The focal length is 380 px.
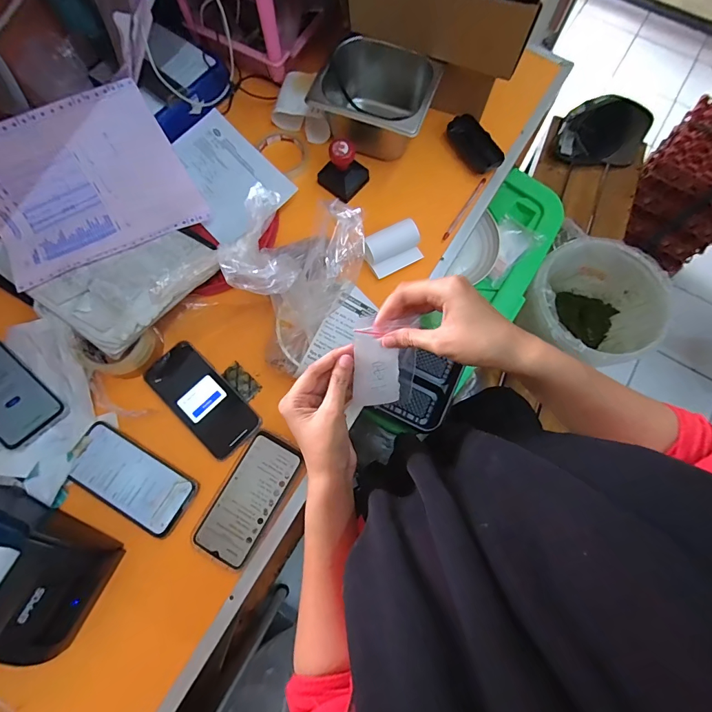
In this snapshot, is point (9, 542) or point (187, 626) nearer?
point (9, 542)

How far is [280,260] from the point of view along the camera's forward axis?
1.649ft

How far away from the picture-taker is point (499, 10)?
0.516 metres

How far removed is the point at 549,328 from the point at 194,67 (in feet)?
2.578

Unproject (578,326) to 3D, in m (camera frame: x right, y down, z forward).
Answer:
(0.555, -0.073, 0.955)

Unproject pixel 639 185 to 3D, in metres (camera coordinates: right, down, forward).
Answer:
(0.844, -0.508, 1.142)

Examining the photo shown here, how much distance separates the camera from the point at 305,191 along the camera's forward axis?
0.627 meters

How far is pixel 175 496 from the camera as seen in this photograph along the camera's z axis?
0.500 metres

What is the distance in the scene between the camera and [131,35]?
0.533m

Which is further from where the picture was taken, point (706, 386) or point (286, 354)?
point (706, 386)

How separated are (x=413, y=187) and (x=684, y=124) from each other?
3.408 ft

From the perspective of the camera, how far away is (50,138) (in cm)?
55.3

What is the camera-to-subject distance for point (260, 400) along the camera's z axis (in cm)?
54.2

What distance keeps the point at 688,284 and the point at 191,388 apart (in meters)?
1.934

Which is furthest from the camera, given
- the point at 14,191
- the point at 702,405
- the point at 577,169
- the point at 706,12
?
the point at 706,12

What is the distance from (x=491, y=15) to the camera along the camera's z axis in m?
0.525

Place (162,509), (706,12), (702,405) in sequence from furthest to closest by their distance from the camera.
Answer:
1. (706,12)
2. (702,405)
3. (162,509)

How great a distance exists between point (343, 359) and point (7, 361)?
0.522m

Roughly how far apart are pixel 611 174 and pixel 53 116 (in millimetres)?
1327

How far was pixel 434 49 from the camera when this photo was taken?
0.591 meters

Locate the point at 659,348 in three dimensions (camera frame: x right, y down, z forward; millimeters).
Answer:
(1180, -31, 1490)

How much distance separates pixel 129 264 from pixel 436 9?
57.0 cm

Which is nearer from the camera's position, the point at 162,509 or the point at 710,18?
the point at 162,509
